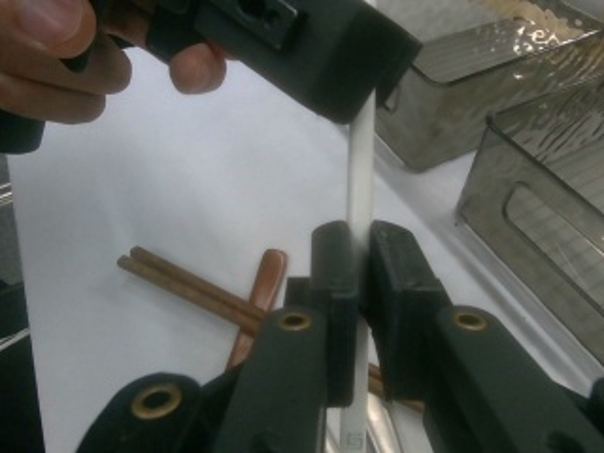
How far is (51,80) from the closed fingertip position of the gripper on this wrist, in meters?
0.13

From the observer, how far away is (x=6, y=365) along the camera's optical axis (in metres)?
0.29

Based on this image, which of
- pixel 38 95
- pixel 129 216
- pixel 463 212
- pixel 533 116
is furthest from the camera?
pixel 129 216

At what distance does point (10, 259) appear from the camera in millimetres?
1138

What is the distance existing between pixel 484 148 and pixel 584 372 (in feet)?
0.43

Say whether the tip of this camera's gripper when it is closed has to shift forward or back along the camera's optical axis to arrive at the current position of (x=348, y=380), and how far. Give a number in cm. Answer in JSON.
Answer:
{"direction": "back", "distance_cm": 3.8}

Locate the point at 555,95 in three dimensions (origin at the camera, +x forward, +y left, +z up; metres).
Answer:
(0.234, -0.150, 0.077)

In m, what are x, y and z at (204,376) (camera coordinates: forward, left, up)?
(0.216, 0.051, -0.079)

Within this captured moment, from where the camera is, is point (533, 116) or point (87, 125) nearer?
point (533, 116)

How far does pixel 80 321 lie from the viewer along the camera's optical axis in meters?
0.24

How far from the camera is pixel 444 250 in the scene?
257 millimetres

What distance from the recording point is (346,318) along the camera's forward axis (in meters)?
0.07

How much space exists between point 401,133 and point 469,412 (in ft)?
0.84

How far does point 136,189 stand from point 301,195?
0.390ft

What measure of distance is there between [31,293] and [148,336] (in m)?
0.08

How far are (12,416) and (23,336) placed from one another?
0.06 meters

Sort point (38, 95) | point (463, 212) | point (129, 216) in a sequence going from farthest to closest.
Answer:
point (129, 216), point (463, 212), point (38, 95)

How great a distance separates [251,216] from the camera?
28.2cm

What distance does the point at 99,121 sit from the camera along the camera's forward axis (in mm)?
350

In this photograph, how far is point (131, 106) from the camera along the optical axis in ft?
1.19

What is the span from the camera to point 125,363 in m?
0.22

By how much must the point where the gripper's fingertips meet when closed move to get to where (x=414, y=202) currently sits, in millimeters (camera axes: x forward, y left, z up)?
(171, -64, 25)

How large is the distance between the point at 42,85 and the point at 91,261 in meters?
0.13

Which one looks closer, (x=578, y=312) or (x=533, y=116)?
(x=578, y=312)

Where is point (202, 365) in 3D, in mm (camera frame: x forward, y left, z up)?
(220, 52, -74)

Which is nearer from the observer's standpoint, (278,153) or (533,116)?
(533,116)

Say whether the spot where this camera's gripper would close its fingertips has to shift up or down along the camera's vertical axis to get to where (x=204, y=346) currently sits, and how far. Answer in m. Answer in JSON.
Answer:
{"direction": "down", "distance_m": 0.057}
